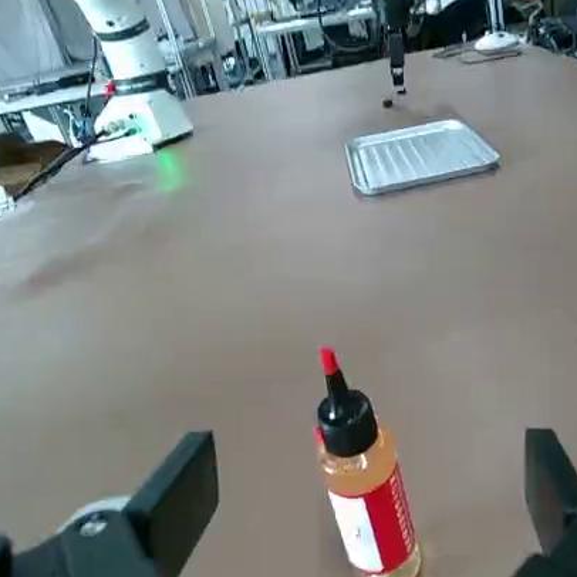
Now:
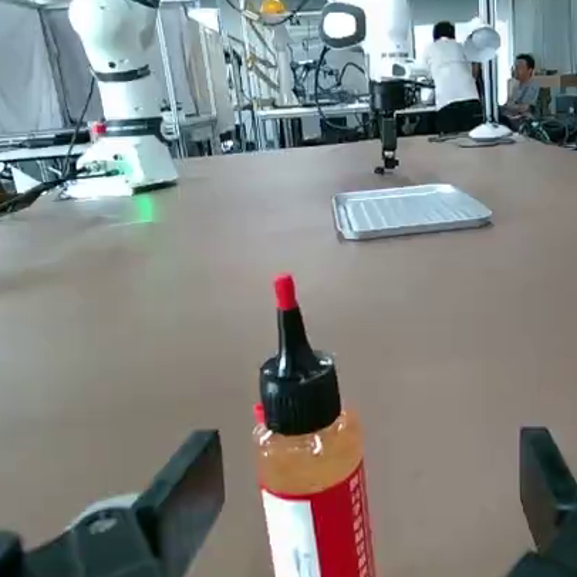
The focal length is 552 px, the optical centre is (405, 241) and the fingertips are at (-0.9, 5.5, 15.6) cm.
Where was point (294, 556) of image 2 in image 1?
[356, 530]
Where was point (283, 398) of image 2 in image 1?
[336, 435]
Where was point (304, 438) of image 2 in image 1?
[354, 458]
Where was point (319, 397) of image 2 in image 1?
[362, 430]
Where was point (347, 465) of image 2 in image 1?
[387, 471]
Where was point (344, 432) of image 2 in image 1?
[383, 449]
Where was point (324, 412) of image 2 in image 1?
[366, 439]
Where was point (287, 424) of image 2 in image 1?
[341, 450]
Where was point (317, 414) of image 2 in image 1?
[361, 442]
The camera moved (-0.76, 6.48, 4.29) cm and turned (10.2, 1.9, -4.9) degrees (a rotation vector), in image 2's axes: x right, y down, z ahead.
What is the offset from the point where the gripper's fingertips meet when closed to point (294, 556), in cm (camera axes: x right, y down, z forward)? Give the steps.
Same point in image 1: (356, 530)
Lens distortion: small
With the camera's turn undone = (356, 530) rotated by (-10.2, -1.9, 4.9) degrees = (298, 664)
Disparity in y = 664 - 556 = 108 px
Pixels from centre = 664 - 241 = 423 px
Depth = (focal length * move down - pixels from centre * move ahead) / disparity = (552 * 6.48 - 423 * 4.29) / 108 = (3576.96 - 1814.67) / 108 = 1762.29 / 108 = 16.3 cm
Right of the camera = (x - centre x) * depth / focal length = (294 - 405) * 16.3 / 552 = -3.3 cm
Down from the camera = (y - centre y) * depth / focal length = (556 - 241) * 16.3 / 552 = 9.3 cm
Offset = (right, down, depth) - fingertips = (-3.3, 9.3, 16.3) - (-0.9, 5.5, 15.6) = (-2.4, 3.8, 0.7) cm
If I closed now, would that point be between the fingertips? no
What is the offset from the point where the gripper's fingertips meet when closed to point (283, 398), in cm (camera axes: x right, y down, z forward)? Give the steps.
Same point in image 1: (336, 435)
Lens distortion: small
With the camera's turn undone = (336, 435) rotated by (-10.2, -1.9, 4.9) degrees = (288, 547)
Disparity in y = 547 - 398 = 149 px
Pixels from centre = 547 - 241 = 306 px
Depth = (focal length * move down - pixels from centre * move ahead) / disparity = (552 * 6.48 - 306 * 4.29) / 149 = (3576.96 - 1312.74) / 149 = 2264.22 / 149 = 15.2 cm
Right of the camera = (x - centre x) * depth / focal length = (283 - 405) * 15.2 / 552 = -3.4 cm
Down from the camera = (y - centre y) * depth / focal length = (398 - 241) * 15.2 / 552 = 4.3 cm
Offset = (right, down, depth) - fingertips = (-3.4, 4.3, 15.2) - (-0.9, 5.5, 15.6) = (-2.5, -1.2, -0.4) cm
If I closed now, would that point be between the fingertips? maybe
